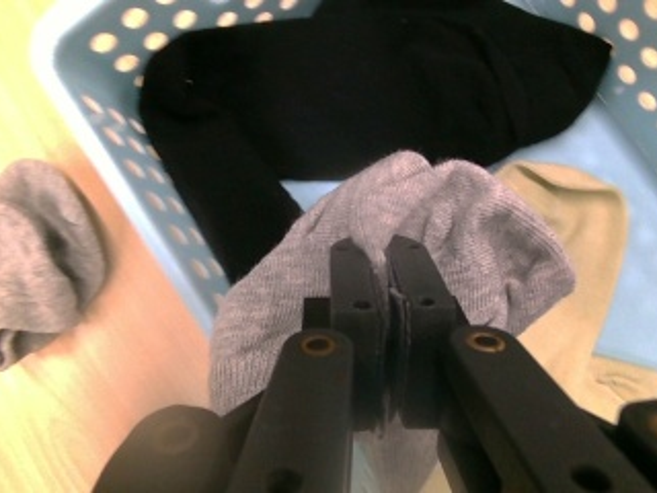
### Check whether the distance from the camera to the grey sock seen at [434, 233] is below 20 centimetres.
Yes

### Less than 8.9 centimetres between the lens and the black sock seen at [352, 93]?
No

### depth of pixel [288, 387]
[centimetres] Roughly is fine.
Seen from the camera, pixel [288, 387] lies at a depth of 6 centimetres.

